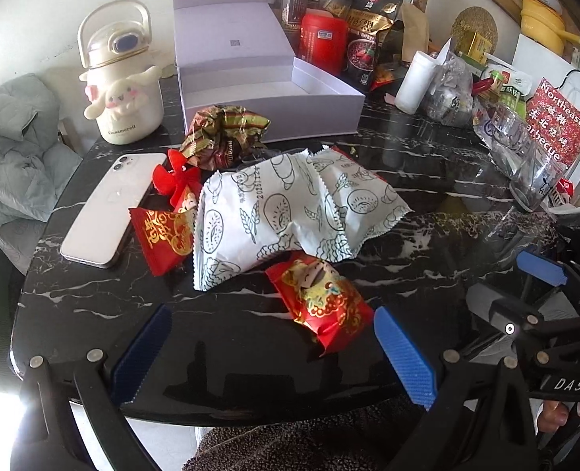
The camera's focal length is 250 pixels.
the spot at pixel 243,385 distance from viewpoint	12 cm
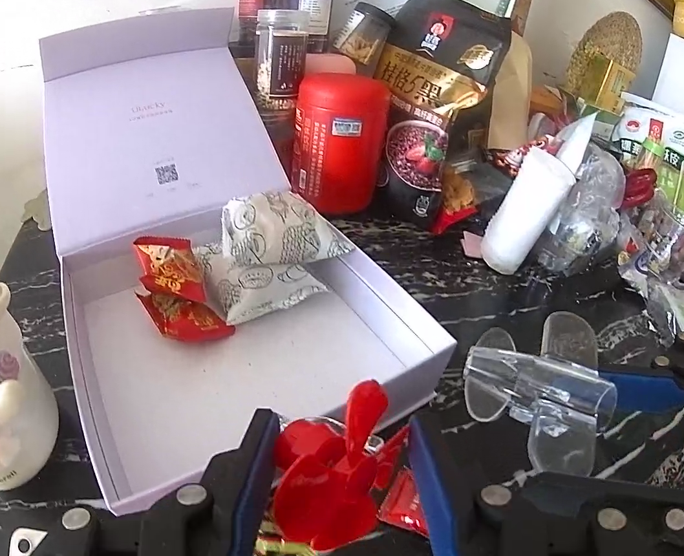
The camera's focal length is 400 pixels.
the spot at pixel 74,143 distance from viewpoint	30 cm
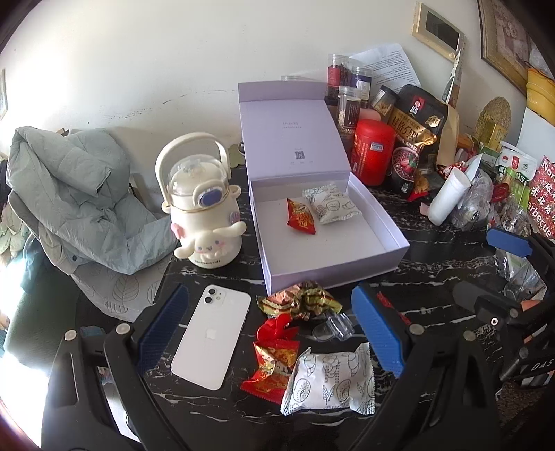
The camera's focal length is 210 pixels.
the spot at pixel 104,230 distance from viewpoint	54 cm
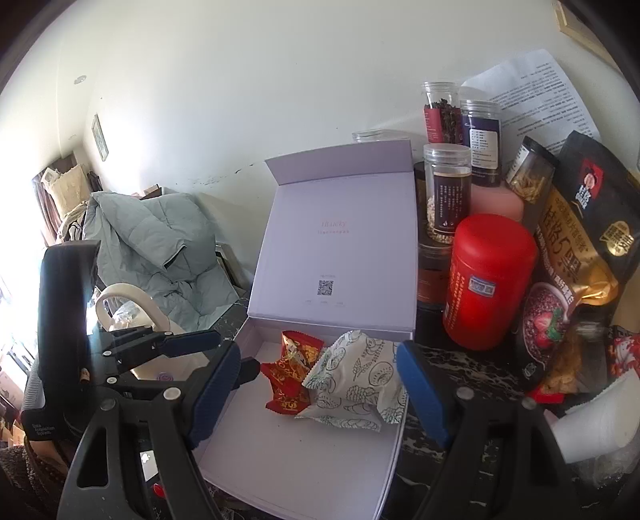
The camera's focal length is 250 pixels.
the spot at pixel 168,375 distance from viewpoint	23 cm
